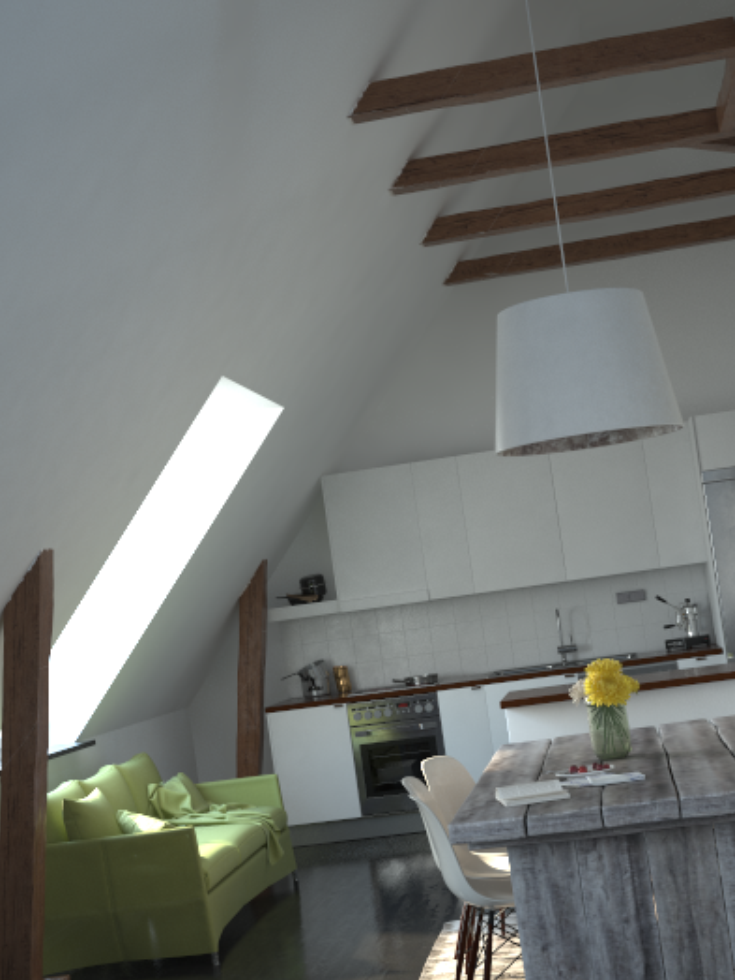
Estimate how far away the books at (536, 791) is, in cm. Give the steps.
Edges: (495, 797), (567, 789)
Actual span: about 23.2 cm
Span in the image = sqrt((567 - 495)^2 + (797 - 789)^2) = 72 px
Focal length: about 1660 px
Distance from the camera = focal length * actual span / span in the image = 1660 * 23.2 / 72 = 534.9 cm
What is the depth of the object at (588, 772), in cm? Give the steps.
Edges: (555, 777), (613, 767)
Actual span: about 20.0 cm
Span in the image = sqrt((613 - 555)^2 + (777 - 767)^2) = 59 px
Distance from the camera = focal length * actual span / span in the image = 1660 * 20.0 / 59 = 562.7 cm
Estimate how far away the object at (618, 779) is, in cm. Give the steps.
Edges: (583, 781), (644, 774)
Actual span: about 20.3 cm
Span in the image = sqrt((644 - 583)^2 + (781 - 774)^2) = 61 px
Distance from the camera = focal length * actual span / span in the image = 1660 * 20.3 / 61 = 552.4 cm
